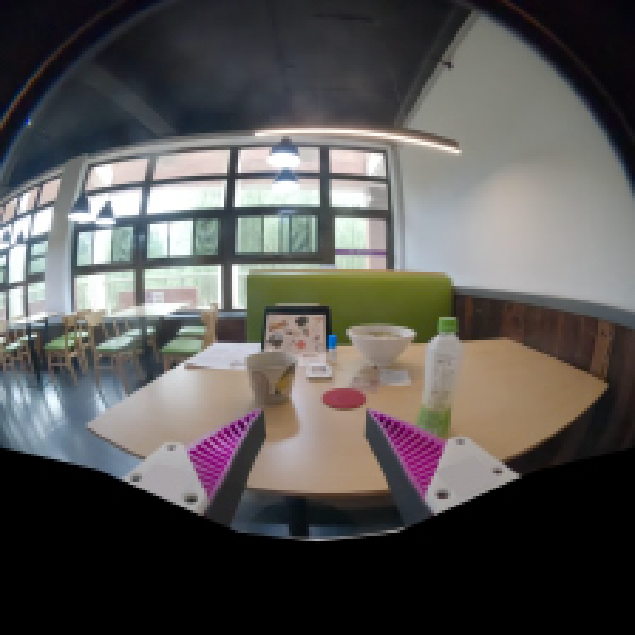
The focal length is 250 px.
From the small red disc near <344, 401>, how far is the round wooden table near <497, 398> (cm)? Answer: 34.8 cm
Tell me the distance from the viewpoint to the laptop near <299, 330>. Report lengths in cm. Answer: 89.1 cm
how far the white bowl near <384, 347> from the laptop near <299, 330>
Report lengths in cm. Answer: 35.5 cm
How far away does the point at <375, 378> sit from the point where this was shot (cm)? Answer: 60.4 cm
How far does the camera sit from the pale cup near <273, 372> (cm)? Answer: 45.0 cm
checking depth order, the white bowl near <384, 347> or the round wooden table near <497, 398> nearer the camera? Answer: the round wooden table
